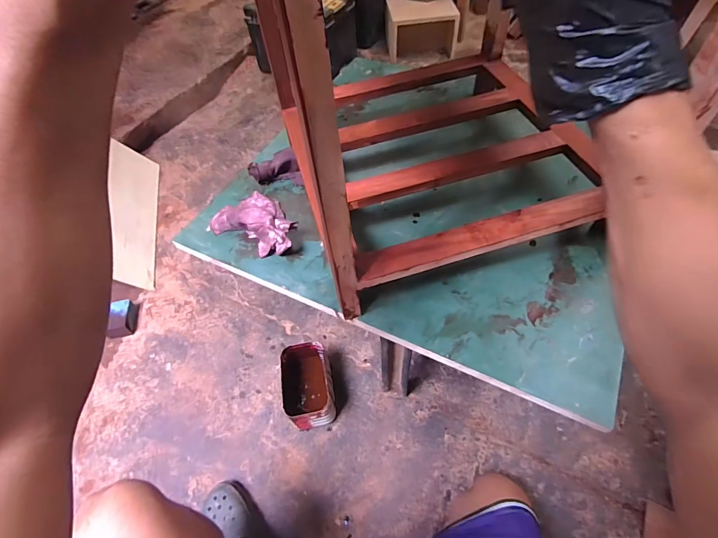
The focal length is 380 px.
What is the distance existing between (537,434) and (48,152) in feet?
3.165

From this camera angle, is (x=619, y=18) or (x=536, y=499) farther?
(x=536, y=499)

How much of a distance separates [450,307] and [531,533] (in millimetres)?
423

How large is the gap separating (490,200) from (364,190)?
226 millimetres

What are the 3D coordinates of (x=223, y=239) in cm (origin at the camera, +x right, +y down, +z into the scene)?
(-22.6, -4.9, 63.2)

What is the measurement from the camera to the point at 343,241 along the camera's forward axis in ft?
1.294

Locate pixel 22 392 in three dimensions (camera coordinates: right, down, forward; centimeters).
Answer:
(-16.2, 5.9, 18.2)

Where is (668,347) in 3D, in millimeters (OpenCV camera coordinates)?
(196, 50, 241)

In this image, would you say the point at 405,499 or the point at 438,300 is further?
the point at 405,499

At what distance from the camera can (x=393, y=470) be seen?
0.835m

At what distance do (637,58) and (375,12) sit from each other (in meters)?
2.029

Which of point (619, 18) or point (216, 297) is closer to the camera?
point (619, 18)

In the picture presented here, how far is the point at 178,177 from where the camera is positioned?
1.472 metres

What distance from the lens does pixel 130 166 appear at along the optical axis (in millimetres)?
1302

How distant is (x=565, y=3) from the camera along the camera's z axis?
205 mm

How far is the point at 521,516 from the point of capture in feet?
2.113

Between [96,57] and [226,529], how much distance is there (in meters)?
0.869

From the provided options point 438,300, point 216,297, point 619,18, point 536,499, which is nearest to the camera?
point 619,18

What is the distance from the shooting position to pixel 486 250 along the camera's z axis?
1.567 feet

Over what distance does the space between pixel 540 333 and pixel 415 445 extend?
0.499 m

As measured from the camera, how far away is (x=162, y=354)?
1047mm

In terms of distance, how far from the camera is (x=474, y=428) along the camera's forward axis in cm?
87.6

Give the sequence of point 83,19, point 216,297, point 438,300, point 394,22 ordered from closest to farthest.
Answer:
point 83,19
point 438,300
point 216,297
point 394,22
